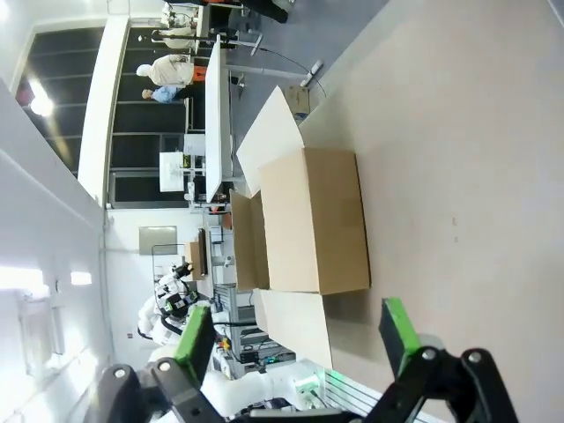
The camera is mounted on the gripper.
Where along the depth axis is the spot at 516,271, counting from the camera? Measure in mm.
274 millimeters
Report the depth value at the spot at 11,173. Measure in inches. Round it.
86 inches
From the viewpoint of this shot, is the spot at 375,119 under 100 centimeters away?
yes
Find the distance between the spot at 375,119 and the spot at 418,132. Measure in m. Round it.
0.10 meters
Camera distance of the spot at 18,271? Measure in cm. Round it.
233 centimeters
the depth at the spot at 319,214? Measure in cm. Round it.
51 centimeters
